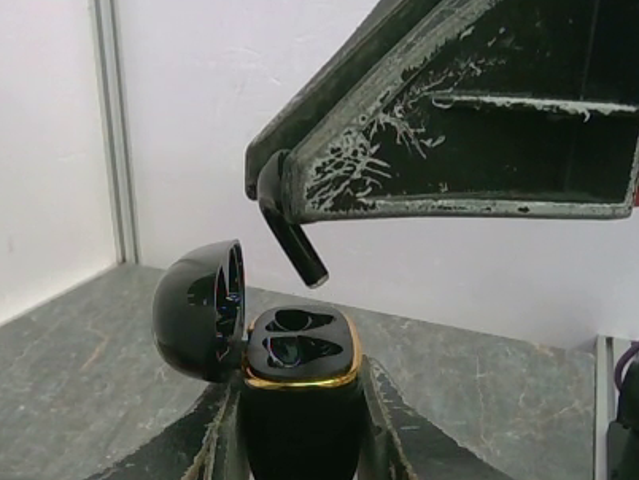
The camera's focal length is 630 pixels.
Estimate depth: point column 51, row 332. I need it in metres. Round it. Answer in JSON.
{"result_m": 0.77}
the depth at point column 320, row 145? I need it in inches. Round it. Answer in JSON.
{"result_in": 5}
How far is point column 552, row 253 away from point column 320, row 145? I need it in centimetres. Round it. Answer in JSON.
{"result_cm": 72}
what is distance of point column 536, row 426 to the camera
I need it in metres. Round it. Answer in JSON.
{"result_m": 0.61}
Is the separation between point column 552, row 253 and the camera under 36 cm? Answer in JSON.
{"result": false}
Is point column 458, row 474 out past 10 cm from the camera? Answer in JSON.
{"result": false}
